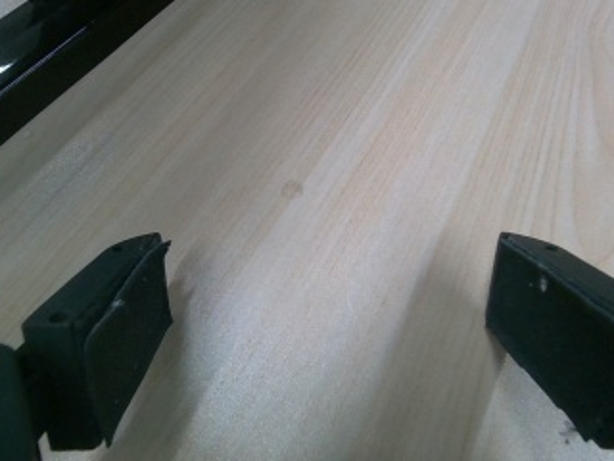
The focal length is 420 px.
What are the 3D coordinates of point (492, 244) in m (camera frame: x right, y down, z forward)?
(0.051, 0.004, 0.117)

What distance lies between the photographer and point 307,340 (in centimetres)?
10.1

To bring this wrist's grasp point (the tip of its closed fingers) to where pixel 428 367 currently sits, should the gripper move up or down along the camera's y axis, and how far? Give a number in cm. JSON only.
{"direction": "down", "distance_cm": 2.5}

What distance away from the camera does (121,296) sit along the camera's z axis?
0.069m

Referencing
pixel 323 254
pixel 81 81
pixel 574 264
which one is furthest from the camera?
pixel 81 81

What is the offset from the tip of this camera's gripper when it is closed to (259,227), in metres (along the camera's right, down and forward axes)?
(-0.017, -0.008, 0.001)

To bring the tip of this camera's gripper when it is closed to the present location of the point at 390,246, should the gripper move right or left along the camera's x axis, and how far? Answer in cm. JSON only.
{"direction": "right", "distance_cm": 1.8}

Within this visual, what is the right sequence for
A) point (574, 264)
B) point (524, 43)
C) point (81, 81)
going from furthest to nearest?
1. point (524, 43)
2. point (81, 81)
3. point (574, 264)

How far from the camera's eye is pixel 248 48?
150 mm

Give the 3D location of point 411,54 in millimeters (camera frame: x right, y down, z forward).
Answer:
(38, -64, 153)

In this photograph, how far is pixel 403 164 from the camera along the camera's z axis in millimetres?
129

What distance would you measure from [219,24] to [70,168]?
0.078m

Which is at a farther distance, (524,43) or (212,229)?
(524,43)

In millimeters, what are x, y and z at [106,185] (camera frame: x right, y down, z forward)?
(-59, -13, 119)

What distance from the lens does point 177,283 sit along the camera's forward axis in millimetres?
106

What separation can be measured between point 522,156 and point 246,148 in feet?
0.283

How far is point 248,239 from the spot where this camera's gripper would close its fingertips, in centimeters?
2.1

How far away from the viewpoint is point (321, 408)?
0.308 ft

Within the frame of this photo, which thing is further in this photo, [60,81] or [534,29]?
[534,29]

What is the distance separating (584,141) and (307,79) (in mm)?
92

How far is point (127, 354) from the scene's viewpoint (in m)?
0.072

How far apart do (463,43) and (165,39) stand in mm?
110

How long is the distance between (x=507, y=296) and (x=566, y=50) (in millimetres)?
123

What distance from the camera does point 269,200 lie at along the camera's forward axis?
119mm

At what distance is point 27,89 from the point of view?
0.407 ft

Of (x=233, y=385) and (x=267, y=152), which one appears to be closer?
(x=233, y=385)

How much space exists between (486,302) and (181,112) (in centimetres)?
10.7
